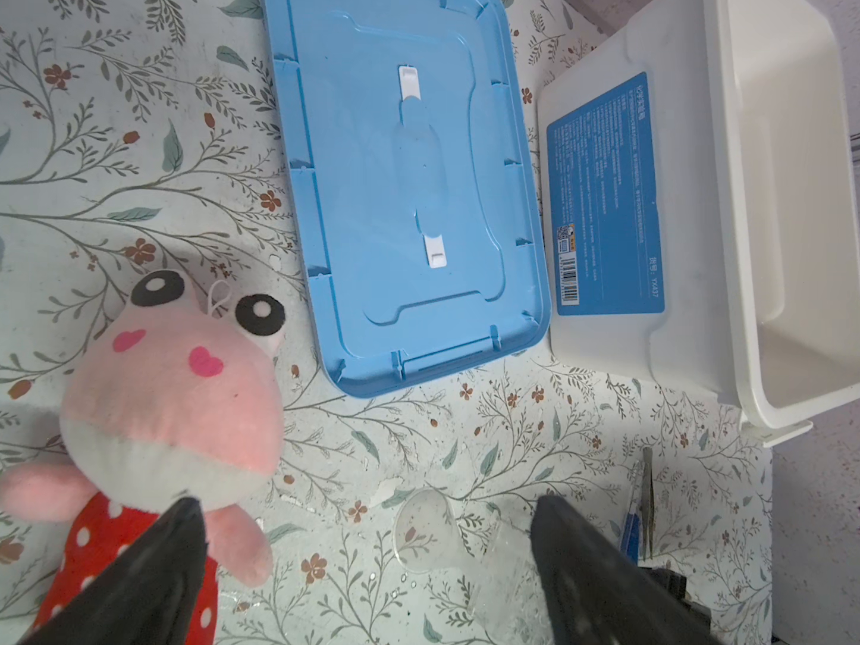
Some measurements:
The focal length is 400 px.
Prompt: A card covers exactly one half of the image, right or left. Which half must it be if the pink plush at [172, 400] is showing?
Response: Right.

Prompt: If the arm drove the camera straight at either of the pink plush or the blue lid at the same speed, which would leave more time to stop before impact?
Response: The blue lid.

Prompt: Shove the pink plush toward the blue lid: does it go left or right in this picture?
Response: Right.

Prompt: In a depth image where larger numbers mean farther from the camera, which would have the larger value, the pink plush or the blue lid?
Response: The blue lid.

